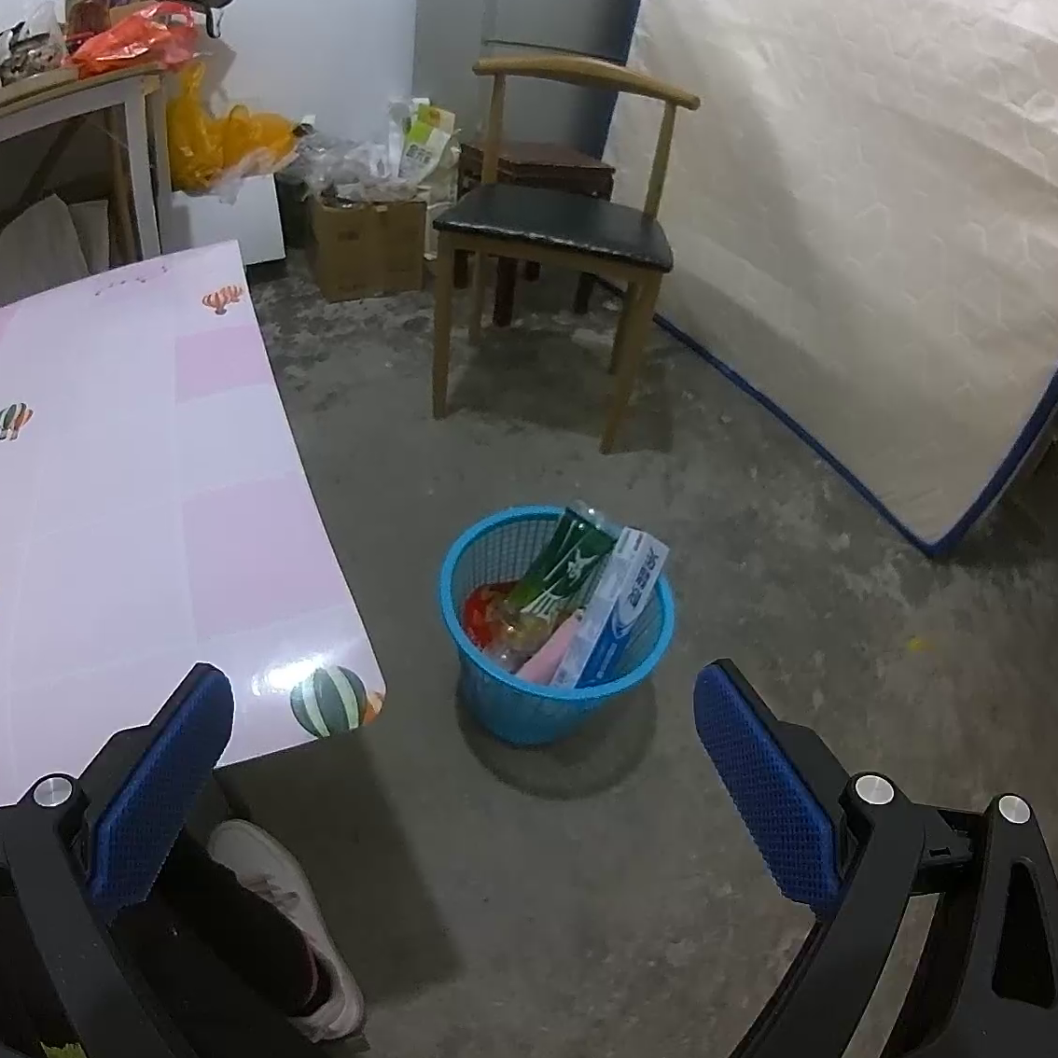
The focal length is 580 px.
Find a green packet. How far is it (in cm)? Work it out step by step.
Pixel: (577, 549)
Edges: (530, 614), (598, 515)
Size in the image = √((598 − 530)² + (614 − 515)²) = 120 px
True size ≈ 13.0 cm
Distance = focal length × true size / size in the image = 580 × 13.0 / 120 = 62.8 cm
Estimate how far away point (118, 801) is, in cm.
6.4
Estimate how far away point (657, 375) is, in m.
1.32
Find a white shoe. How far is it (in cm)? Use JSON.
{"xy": [265, 870], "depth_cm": 48.0}
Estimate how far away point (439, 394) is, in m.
1.09
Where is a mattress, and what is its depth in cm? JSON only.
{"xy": [897, 339], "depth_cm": 90.1}
